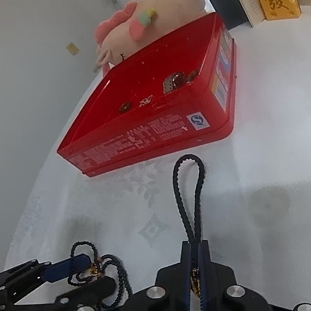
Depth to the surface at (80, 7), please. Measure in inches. 62.1
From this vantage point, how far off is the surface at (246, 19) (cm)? 38.6
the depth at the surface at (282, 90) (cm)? 20.5
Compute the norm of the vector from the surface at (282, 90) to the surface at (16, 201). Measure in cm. 126.2
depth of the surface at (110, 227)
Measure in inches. 9.7
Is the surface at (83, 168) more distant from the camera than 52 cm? nope
